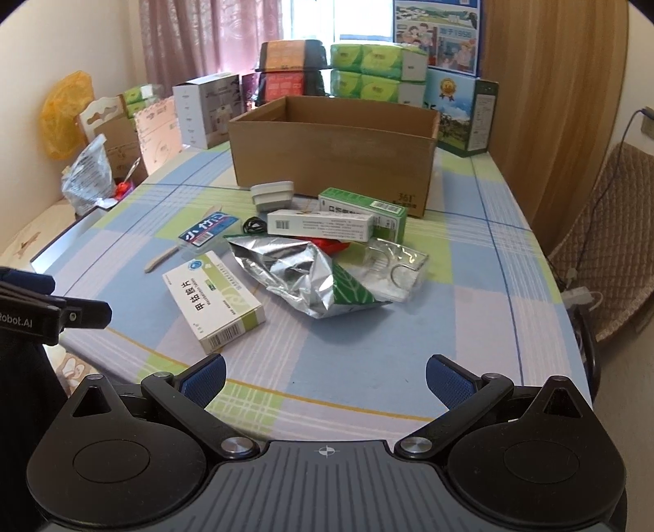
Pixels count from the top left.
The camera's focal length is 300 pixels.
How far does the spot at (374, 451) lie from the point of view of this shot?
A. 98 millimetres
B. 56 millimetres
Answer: B
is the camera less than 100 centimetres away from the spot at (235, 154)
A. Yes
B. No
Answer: A
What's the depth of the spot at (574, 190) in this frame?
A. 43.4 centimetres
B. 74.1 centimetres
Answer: B
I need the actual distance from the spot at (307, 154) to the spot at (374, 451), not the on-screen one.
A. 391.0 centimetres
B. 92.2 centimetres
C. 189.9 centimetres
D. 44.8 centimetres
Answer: D
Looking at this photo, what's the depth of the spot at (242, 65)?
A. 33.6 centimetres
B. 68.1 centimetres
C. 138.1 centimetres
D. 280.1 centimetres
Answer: C
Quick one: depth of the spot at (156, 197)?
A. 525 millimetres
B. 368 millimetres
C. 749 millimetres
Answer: A
